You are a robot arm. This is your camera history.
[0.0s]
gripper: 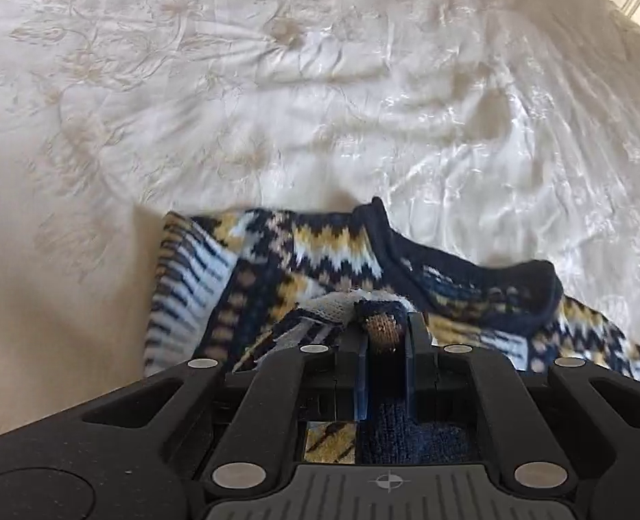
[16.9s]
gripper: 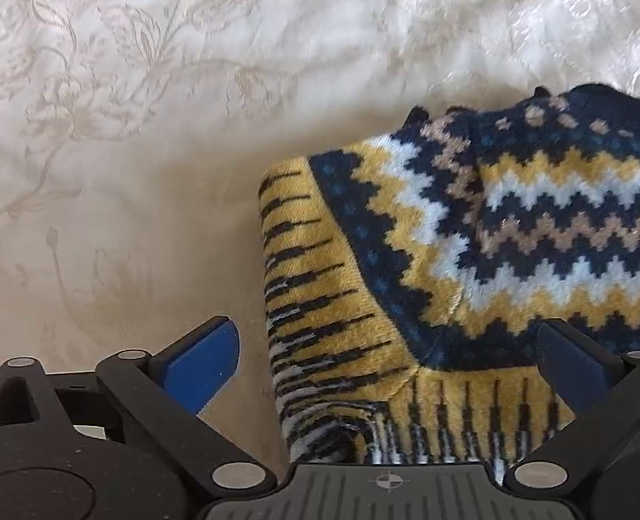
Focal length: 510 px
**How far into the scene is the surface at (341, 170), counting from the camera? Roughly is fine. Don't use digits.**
two hundred thirty-five millimetres

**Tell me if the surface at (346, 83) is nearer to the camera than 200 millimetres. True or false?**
false

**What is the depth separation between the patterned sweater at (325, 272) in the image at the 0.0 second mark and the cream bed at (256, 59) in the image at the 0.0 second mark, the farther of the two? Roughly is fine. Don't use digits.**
one hundred thirty-one millimetres

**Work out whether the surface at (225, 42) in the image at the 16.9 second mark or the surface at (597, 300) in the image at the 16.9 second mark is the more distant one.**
the surface at (225, 42) in the image at the 16.9 second mark

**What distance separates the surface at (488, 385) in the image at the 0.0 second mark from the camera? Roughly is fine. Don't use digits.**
eighty-five millimetres

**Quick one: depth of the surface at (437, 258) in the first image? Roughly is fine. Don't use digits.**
four hundred twenty-two millimetres

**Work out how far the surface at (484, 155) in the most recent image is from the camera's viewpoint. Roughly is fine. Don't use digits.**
two hundred forty millimetres

